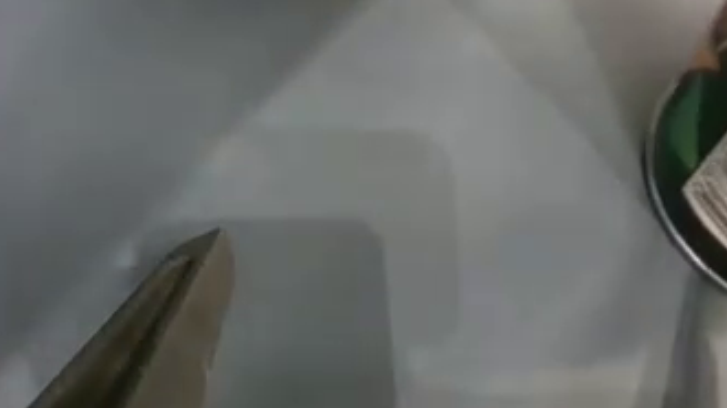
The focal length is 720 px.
| pixel column 49, row 71 depth (from camera) | 17.2cm. |
| direct distance pixel column 194, row 143–pixel column 528, row 248 | 7.3cm. |
| distance from camera to pixel column 528, row 248 | 14.3cm. |
| camera range to pixel column 280, row 191 | 15.3cm. |
